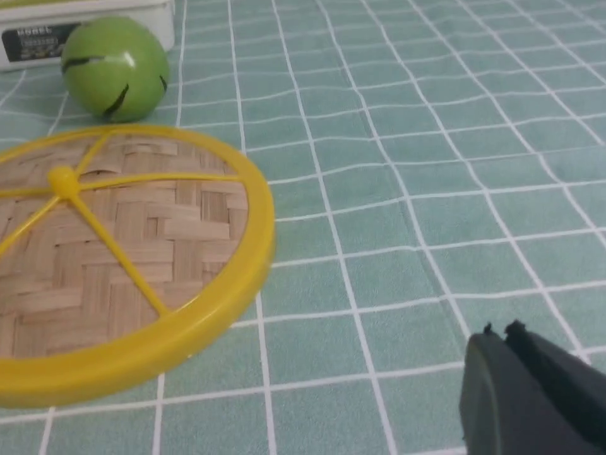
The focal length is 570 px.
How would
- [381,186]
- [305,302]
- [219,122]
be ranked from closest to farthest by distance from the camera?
[305,302], [381,186], [219,122]

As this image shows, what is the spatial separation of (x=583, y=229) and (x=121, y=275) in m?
0.25

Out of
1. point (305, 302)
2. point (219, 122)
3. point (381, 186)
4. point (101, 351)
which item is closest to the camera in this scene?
point (101, 351)

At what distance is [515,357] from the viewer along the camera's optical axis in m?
0.11

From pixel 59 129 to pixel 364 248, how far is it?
259 millimetres

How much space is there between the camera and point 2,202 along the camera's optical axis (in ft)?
1.04

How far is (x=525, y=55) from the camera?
495 mm

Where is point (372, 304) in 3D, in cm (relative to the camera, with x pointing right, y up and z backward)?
(3.5, -3.9, -29.2)

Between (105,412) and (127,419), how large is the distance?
11 millimetres

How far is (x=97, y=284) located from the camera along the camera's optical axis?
27.1 centimetres

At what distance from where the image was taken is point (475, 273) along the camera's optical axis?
1.005ft

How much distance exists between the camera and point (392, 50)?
514 millimetres

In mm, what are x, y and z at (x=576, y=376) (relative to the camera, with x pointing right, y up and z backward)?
(47, -25, -101)

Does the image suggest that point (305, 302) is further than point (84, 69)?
No

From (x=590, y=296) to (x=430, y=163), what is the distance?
131 millimetres

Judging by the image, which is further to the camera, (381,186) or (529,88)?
(529,88)

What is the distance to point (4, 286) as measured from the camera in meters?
0.27

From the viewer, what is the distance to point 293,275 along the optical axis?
309mm

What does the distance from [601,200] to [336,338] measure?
0.612ft

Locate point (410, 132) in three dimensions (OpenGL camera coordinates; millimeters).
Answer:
(76, 67, -413)

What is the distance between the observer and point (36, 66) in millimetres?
508

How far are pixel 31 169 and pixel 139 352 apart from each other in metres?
0.17

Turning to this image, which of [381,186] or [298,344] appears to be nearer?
[298,344]
